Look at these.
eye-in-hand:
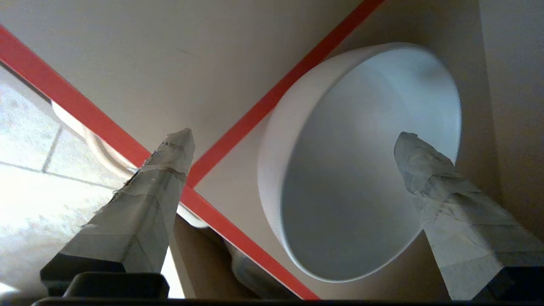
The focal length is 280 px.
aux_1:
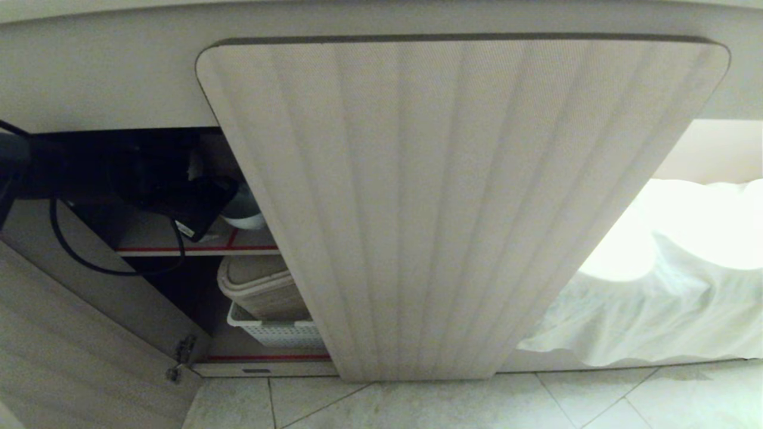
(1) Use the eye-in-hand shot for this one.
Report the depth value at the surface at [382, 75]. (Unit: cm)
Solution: Close to 14.3cm.
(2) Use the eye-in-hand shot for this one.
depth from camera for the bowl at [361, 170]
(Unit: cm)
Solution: Roughly 16.9cm.
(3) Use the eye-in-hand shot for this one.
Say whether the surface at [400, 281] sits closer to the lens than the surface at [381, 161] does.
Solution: No
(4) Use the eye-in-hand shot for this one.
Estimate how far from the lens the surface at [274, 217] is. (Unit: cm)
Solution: About 11.0cm.
